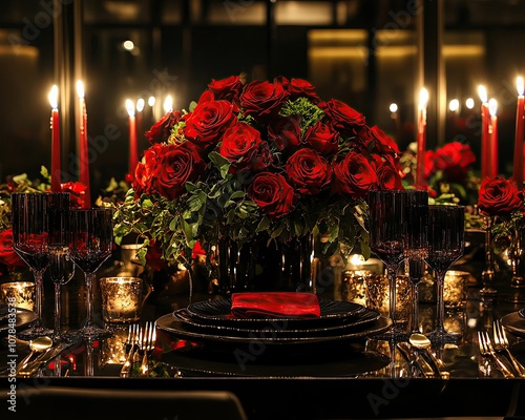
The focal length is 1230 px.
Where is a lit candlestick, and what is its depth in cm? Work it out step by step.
Pixel: (83, 145)
Edges: (79, 80), (86, 207)
Size in pixels = √((86 - 79)² + (207 - 80)²) = 127 px
Physical size ≈ 23.6 cm
Distance from the camera = focal length × physical size / size in pixels = 1230 × 23.6 / 127 = 228.6 cm
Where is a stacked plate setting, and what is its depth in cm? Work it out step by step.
Pixel: (272, 329)
Edges: (156, 324), (390, 322)
Size in pixels = √((390 - 156)² + (324 - 322)²) = 234 px
Physical size ≈ 32.6 cm
Distance from the camera = focal length × physical size / size in pixels = 1230 × 32.6 / 234 = 171.4 cm
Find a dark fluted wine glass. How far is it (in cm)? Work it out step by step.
Pixel: (37, 240)
Edges: (34, 337), (38, 192)
Size in pixels = √((38 - 34)² + (337 - 192)²) = 145 px
Physical size ≈ 21.4 cm
Distance from the camera = focal length × physical size / size in pixels = 1230 × 21.4 / 145 = 181.5 cm
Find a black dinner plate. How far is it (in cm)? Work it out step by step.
Pixel: (267, 336)
Edges: (158, 328), (382, 332)
Size in pixels = √((382 - 158)² + (332 - 328)²) = 224 px
Physical size ≈ 30.9 cm
Distance from the camera = focal length × physical size / size in pixels = 1230 × 30.9 / 224 = 169.7 cm
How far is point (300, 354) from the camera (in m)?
1.704
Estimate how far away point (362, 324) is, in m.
1.742
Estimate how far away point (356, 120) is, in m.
1.938
